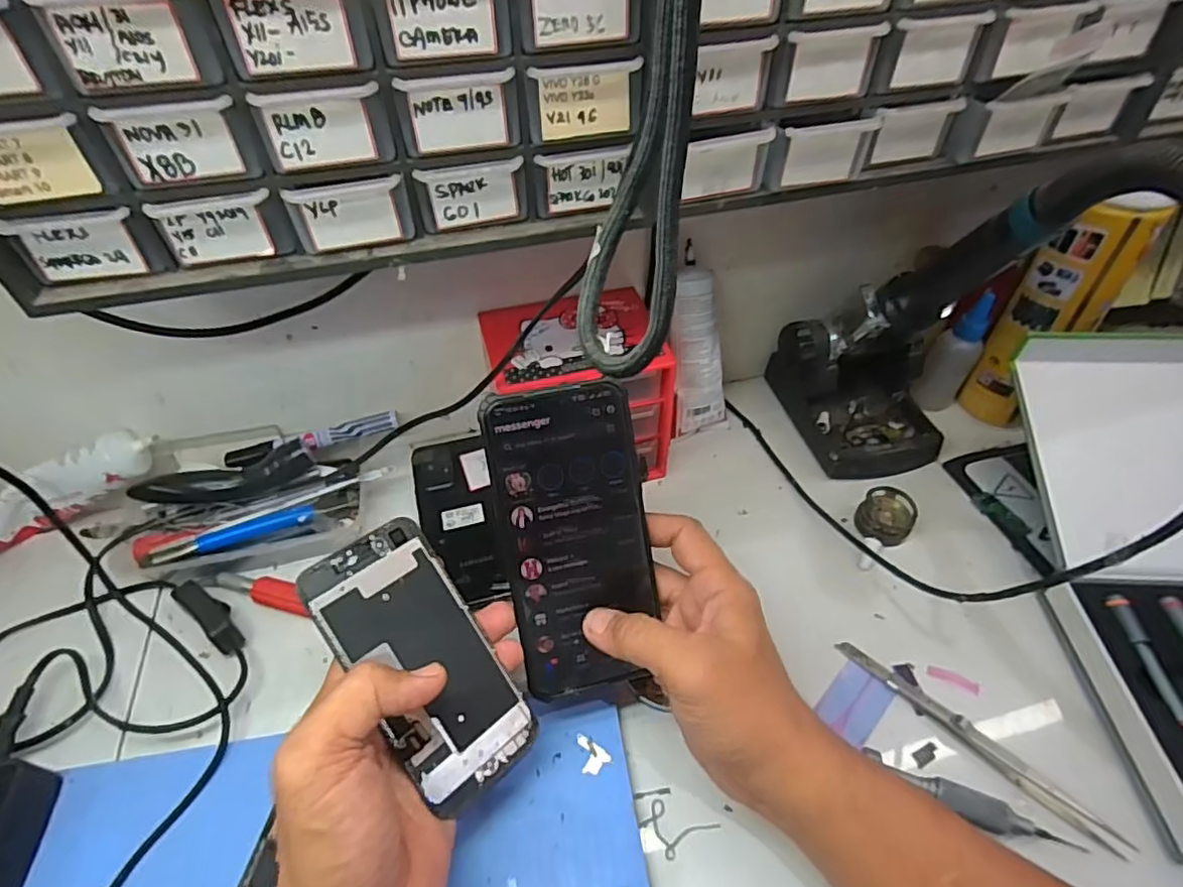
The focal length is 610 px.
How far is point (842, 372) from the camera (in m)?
0.446
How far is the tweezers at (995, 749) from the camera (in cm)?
35.5
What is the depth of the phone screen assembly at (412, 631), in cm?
29.9
